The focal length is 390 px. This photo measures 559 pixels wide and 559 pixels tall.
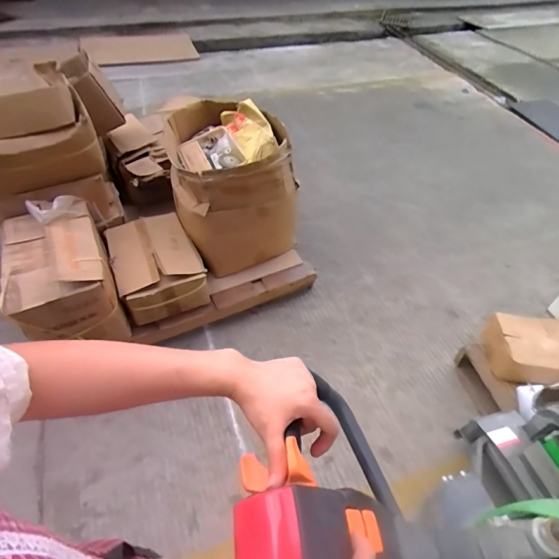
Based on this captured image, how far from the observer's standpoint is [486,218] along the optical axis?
216.4 centimetres

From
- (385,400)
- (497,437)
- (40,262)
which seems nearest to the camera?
(497,437)

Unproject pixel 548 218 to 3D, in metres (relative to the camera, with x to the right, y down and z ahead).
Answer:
(1.566, -0.356, 2.263)

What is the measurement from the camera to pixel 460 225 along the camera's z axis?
2.111 m

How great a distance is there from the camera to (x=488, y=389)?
4.574 feet

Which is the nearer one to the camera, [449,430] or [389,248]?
[449,430]

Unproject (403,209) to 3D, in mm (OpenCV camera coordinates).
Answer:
(720, -407, 2258)

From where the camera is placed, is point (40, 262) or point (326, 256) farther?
point (326, 256)

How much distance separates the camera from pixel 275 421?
413 millimetres

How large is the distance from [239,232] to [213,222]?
0.362ft

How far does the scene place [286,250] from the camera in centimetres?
173.8

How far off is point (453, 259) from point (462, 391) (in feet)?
2.337

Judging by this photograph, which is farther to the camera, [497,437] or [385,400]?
[385,400]

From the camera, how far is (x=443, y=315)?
1.688 meters

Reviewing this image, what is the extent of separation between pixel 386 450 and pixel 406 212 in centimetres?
137.2

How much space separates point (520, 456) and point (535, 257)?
4.222 ft

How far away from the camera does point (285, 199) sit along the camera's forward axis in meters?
1.534

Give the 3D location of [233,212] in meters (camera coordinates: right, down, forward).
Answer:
(-0.175, -0.254, 1.479)

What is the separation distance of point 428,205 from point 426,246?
13.87 inches

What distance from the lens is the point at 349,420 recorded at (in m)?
0.541

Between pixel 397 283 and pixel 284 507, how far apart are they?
1567 mm

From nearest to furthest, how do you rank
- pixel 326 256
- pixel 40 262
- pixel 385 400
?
1. pixel 40 262
2. pixel 385 400
3. pixel 326 256

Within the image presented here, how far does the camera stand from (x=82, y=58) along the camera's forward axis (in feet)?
5.659
